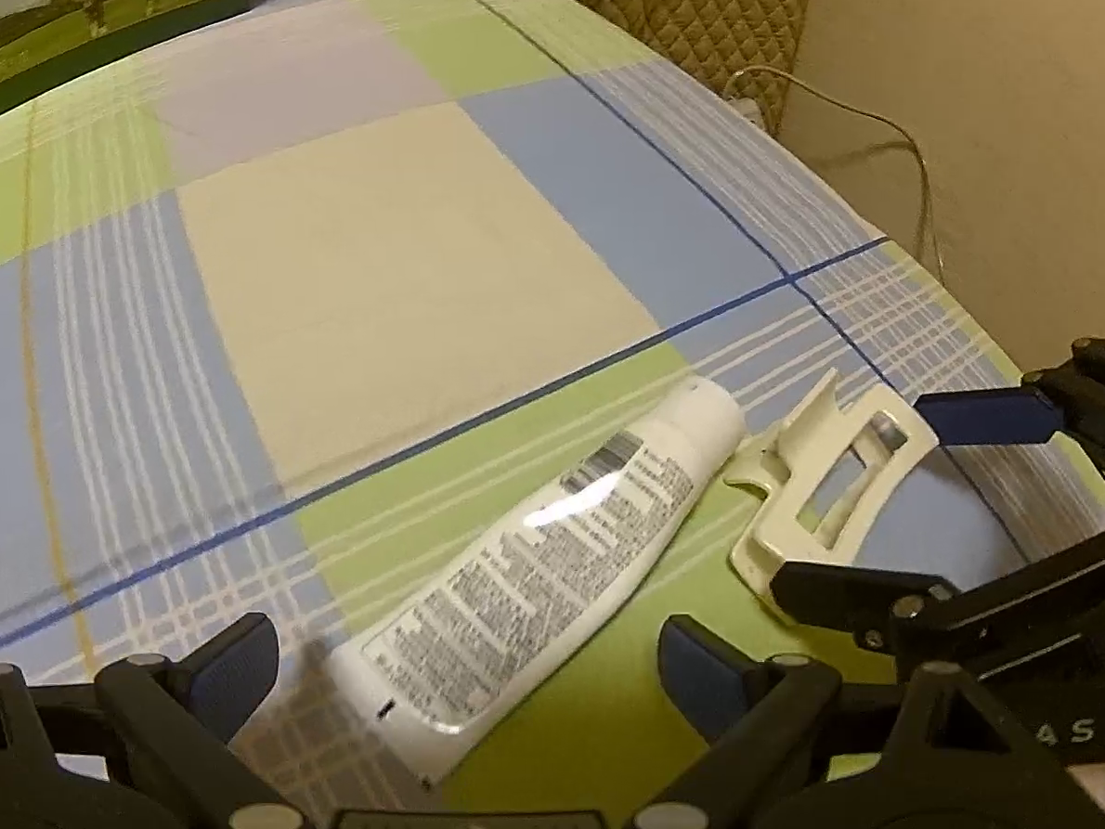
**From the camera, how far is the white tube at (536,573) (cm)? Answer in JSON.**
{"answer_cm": 17.9}

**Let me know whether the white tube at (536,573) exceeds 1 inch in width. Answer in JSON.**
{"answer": true}

